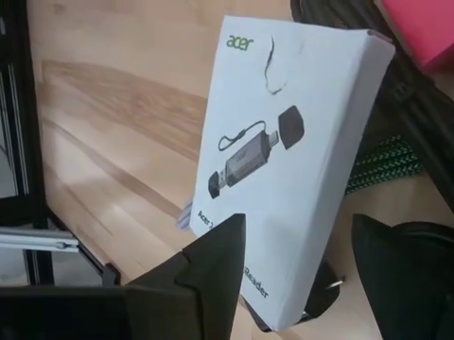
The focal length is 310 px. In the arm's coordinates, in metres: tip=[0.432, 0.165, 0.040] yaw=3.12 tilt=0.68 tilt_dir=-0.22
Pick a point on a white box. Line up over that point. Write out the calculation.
White box: at (284, 161)
Spot straight below the gripper: (303, 223)
Error right in the image ≈ -0.010 m
Error up in the image ≈ 0.021 m
Image right, in the arm's axes = (cos(yaw), sin(yaw)) = (cos(3.12), sin(3.12)) = (-1.000, 0.022)
Image up, in the arm's axes = (-sin(yaw), cos(yaw)) = (-0.022, -1.000)
Move = error right * image right + error up * image up = -0.010 * (-1.000, 0.022) + 0.021 * (-0.022, -1.000) = (0.010, -0.021) m
Target = tip + move = (0.432, 0.165) + (0.010, -0.021) = (0.442, 0.144) m
Distance to move = sqrt(0.010^2 + (-0.021)^2) = 0.023 m
Already lined up (within 0.02 m)? 0.023 >= 0.02, so no
